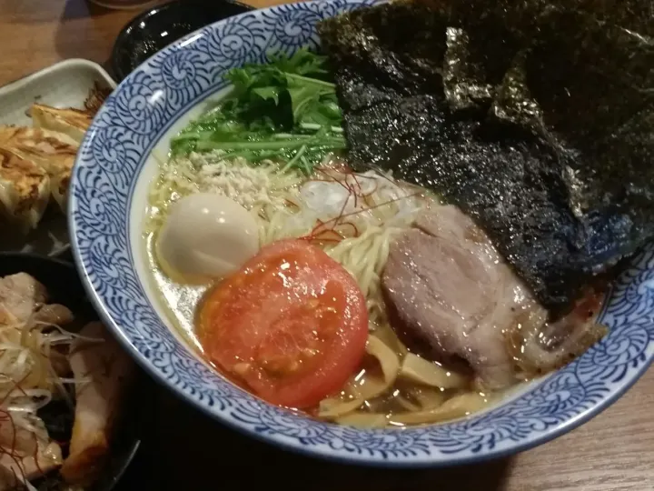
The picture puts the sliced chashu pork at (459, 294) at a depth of 406 mm.
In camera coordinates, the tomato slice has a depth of 392 mm.
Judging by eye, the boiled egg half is 422 mm from the camera.
